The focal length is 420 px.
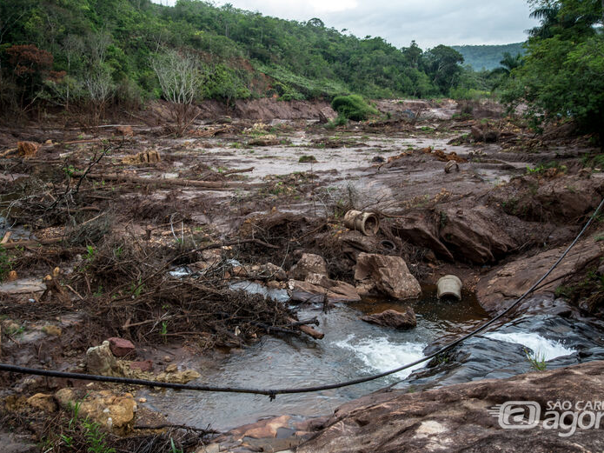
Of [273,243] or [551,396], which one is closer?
[551,396]

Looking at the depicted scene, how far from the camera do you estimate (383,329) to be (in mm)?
6078

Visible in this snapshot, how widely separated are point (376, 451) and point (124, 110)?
3328cm

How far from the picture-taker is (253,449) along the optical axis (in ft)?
10.4

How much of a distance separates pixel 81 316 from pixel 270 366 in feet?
7.50

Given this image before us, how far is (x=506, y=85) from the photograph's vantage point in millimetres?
15500

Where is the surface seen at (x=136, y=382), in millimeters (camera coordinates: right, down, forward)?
(-1055, 989, 2701)

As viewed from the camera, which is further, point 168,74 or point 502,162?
point 168,74

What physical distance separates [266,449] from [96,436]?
124cm

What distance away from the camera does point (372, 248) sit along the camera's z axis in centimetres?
835

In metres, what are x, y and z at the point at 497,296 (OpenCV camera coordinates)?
(3.19, 1.15, 6.90)

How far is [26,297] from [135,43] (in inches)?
1544

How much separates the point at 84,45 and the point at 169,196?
22.5 metres

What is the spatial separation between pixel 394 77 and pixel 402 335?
66602mm

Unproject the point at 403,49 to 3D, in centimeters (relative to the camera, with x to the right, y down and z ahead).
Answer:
(1821, -3159, 7568)

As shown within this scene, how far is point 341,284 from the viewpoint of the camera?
7491 mm

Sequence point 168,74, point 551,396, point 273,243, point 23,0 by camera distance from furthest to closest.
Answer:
1. point 168,74
2. point 23,0
3. point 273,243
4. point 551,396

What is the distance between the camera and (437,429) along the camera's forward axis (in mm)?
2290

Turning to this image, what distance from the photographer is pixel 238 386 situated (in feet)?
14.8

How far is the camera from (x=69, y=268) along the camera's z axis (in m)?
6.97

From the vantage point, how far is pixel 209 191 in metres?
13.2

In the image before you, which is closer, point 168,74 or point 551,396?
point 551,396

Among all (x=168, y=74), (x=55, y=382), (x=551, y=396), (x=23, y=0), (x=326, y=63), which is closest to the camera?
(x=551, y=396)
